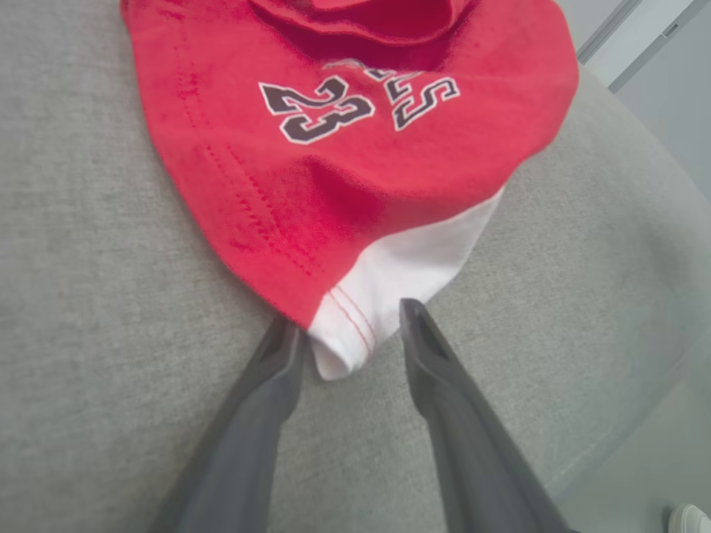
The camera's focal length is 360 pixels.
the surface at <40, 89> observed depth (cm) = 10.1
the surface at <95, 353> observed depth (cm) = 7.9
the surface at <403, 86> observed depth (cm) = 12.6
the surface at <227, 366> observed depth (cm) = 9.1
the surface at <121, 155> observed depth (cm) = 10.2
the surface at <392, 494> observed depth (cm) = 9.4
